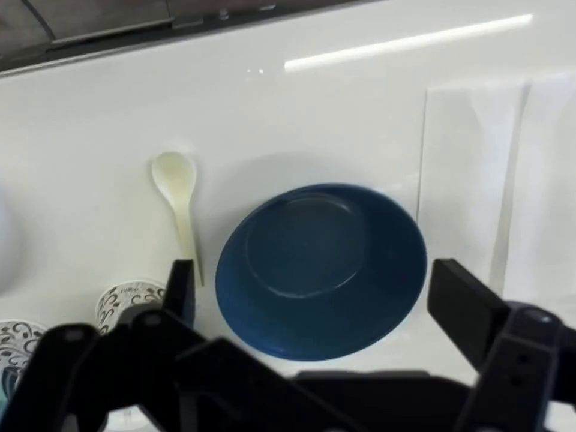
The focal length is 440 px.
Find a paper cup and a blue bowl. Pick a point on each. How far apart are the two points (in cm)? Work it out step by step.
Paper cup: pixel (6, 339), depth ≈ 42.0 cm
Blue bowl: pixel (321, 272), depth ≈ 43.2 cm
Difference in the image plane ≈ 30.9 cm
Depth difference = 43.2 − 42.0 = 1.2 cm
Distance = √(difference in the image plane² + depth difference²) = √(30.9² + 1.2²) = 30.9 cm
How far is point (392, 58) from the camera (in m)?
0.35
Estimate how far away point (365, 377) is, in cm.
9.5
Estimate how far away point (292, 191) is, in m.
0.34
